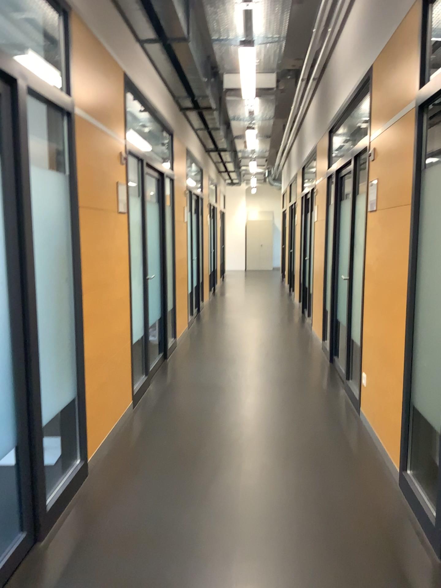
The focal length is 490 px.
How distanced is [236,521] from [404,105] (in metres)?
2.33

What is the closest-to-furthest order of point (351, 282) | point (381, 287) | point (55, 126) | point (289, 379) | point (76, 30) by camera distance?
point (55, 126) < point (76, 30) < point (381, 287) < point (351, 282) < point (289, 379)

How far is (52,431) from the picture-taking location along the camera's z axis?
246 cm

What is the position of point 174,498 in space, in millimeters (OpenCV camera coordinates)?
(-253, 1112, 2646)

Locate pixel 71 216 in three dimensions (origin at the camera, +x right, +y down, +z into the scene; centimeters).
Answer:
(-83, -42, 270)

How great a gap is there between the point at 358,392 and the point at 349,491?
124 centimetres

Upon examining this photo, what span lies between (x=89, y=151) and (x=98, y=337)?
1.16m

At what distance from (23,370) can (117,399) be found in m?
1.58

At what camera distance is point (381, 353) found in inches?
123

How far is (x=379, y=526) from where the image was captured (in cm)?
239

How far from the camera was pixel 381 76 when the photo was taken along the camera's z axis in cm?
315

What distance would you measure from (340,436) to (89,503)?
1747mm

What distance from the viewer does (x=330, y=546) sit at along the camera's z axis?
2.23 meters

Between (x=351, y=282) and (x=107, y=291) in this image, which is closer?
(x=107, y=291)

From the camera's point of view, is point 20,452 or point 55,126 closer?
point 20,452

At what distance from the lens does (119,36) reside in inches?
134

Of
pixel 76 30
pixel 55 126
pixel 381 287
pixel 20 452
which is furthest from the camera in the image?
pixel 381 287

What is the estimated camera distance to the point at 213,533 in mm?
2338

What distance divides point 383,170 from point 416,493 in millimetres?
1871

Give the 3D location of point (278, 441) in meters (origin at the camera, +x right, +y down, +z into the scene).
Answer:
(0.39, 1.02, 3.37)

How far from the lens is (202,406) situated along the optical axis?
4.05 meters

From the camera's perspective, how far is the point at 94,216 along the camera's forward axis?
304cm

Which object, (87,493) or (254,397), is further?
(254,397)
